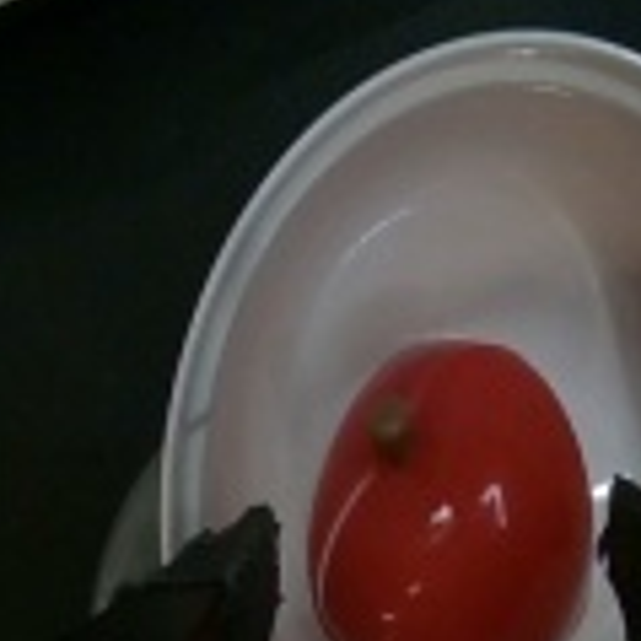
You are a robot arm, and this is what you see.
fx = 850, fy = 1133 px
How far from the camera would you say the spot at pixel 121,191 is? Maybe 7.2 in.
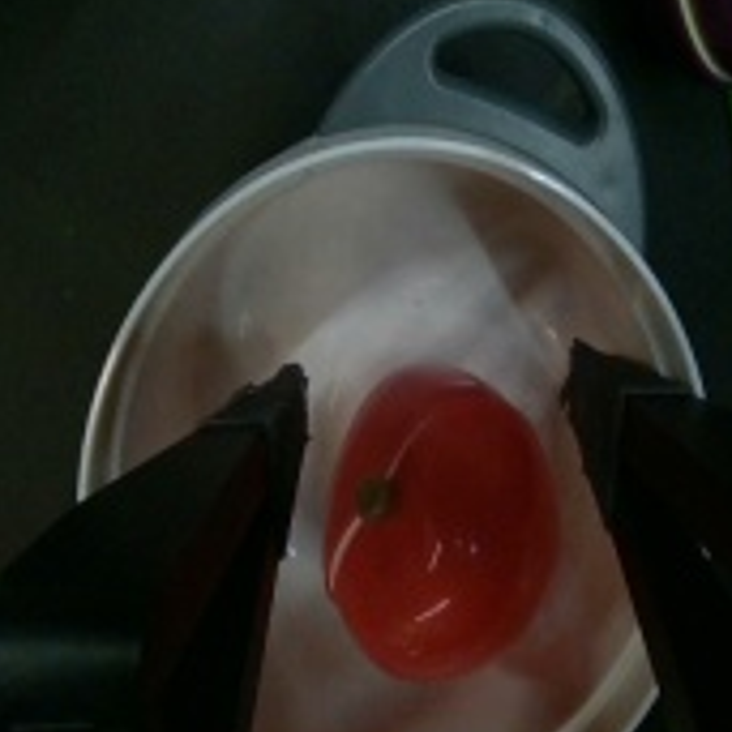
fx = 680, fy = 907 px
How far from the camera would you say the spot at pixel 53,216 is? Maybe 6.1 in.
